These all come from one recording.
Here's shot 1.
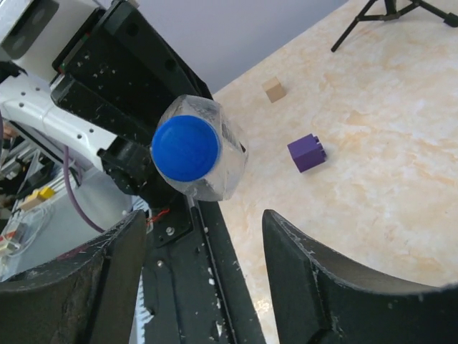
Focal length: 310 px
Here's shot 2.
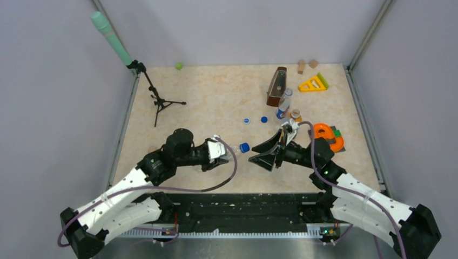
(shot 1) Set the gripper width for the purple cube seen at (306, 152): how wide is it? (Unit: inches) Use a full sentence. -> To grasp the purple cube seen at (306, 152), the gripper must open about 1.7 inches.
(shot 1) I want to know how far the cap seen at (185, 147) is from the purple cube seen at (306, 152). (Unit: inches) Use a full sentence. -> The 3D distance between the cap seen at (185, 147) and the purple cube seen at (306, 152) comes to 12.4 inches.
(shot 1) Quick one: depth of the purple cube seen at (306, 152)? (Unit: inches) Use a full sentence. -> The distance from the camera to the purple cube seen at (306, 152) comes out to 16.5 inches.
